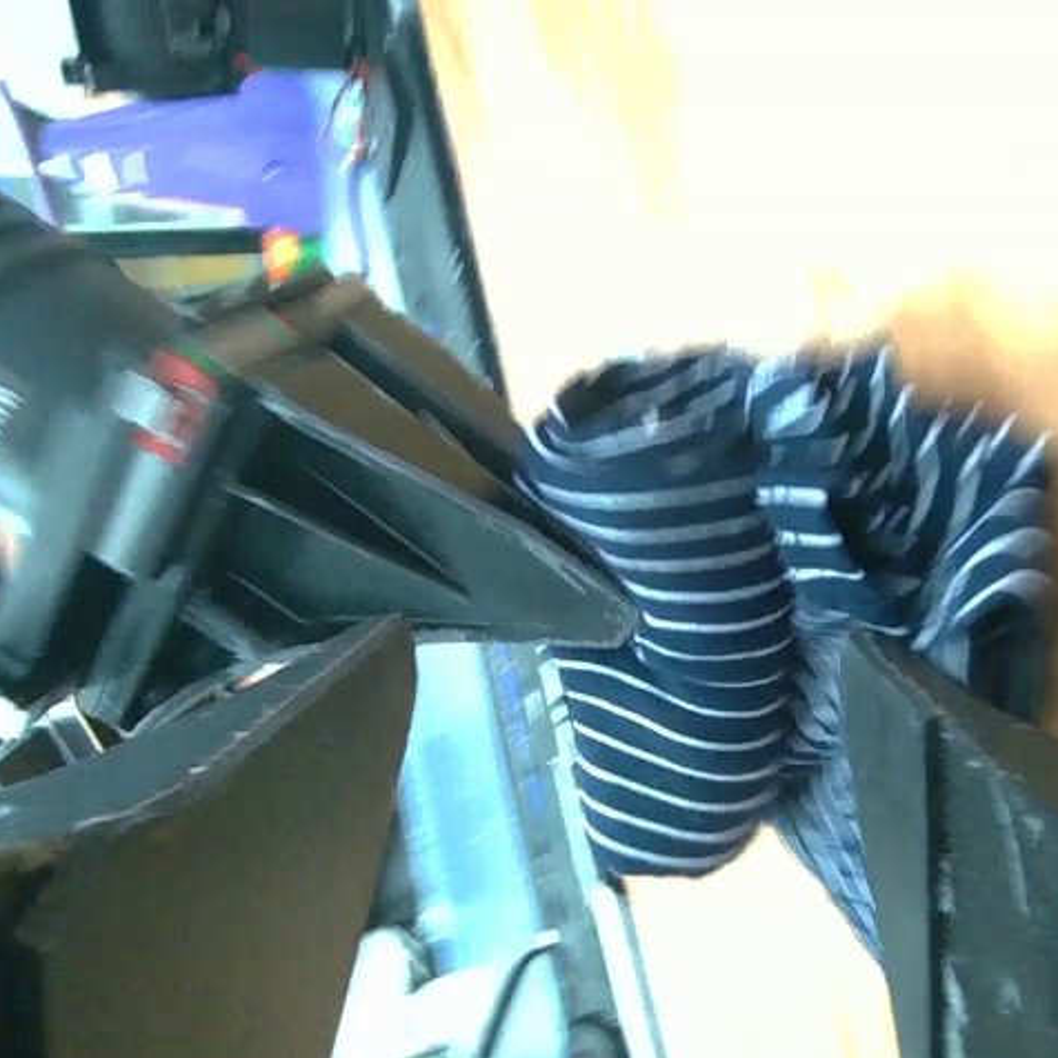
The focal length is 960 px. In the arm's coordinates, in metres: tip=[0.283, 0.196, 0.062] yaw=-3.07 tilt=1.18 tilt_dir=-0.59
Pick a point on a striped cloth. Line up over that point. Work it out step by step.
Striped cloth: at (799, 510)
Spot straight below the gripper: (802, 607)
Error right in the picture ~ 0.008 m
Error up in the picture ~ 0.020 m
Picture right, in the arm's axes = (cos(yaw), sin(yaw)) = (cos(-3.07), sin(-3.07)) = (-0.997, -0.072)
Picture up, in the arm's axes = (-sin(yaw), cos(yaw)) = (0.072, -0.997)
Move = error right * picture right + error up * picture up = 0.008 * (-0.997, -0.072) + 0.020 * (0.072, -0.997) = (-0.007, -0.021) m
Target = tip + move = (0.283, 0.196) + (-0.007, -0.021) = (0.276, 0.175) m
Length of the move = sqrt((-0.007)**2 + (-0.021)**2) = 0.022 m
Already lined up (within 0.02 m)? 0.022 >= 0.02, so no
